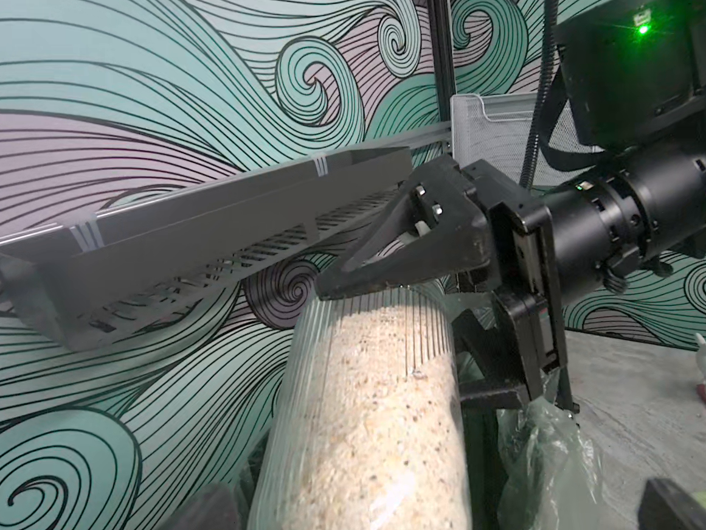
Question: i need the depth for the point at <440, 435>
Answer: Looks like 143 mm.

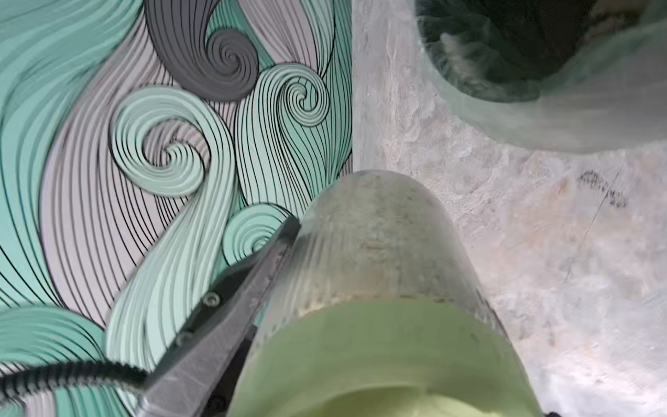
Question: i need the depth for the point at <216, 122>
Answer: Looks like 686 mm.

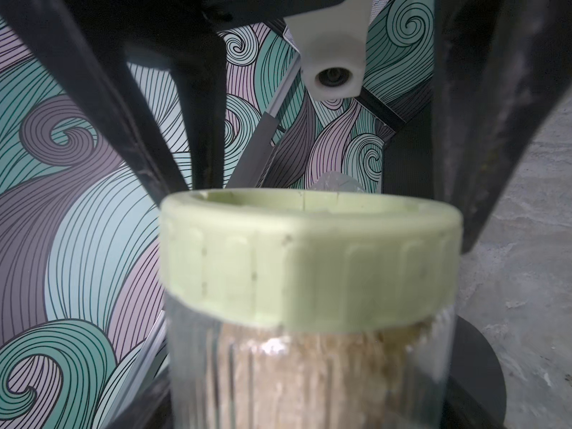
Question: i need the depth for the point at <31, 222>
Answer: Looks like 481 mm.

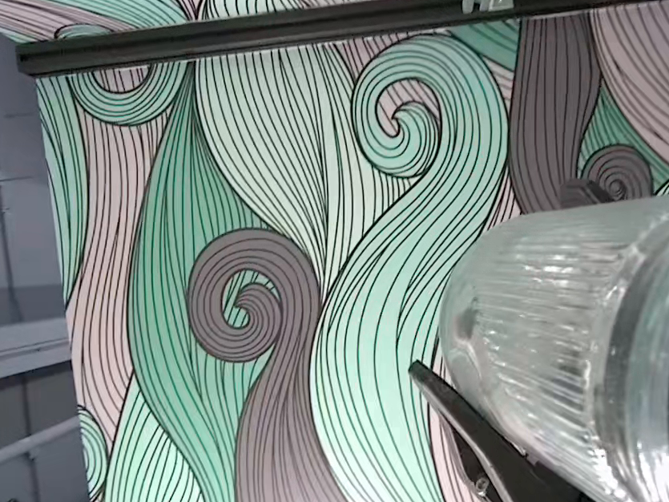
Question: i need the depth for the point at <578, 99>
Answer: Looks like 657 mm.

